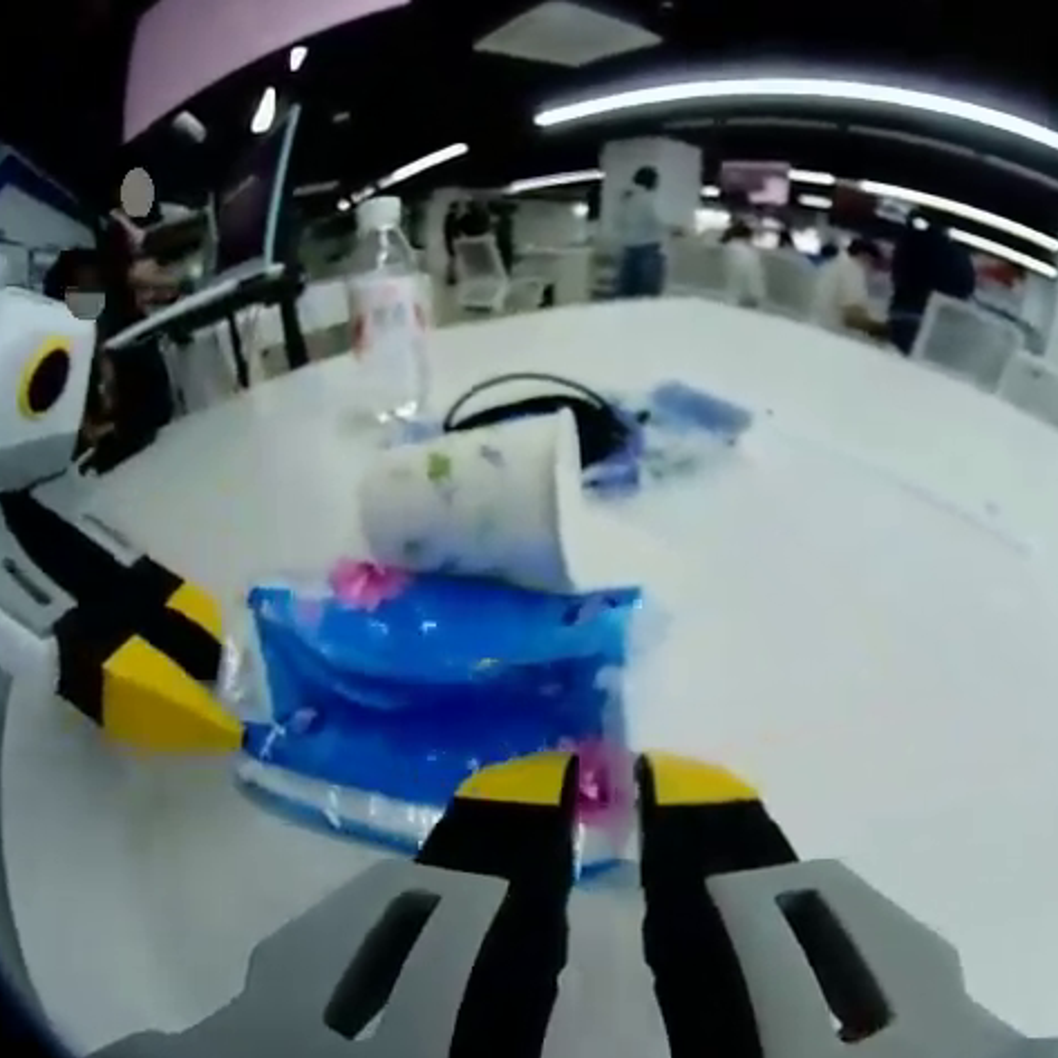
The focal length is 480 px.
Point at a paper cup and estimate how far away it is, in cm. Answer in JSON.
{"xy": [477, 502], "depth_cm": 15.9}
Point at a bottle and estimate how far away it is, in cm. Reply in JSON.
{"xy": [388, 312], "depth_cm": 28.5}
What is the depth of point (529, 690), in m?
0.13
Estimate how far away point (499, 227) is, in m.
4.43
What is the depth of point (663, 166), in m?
3.95
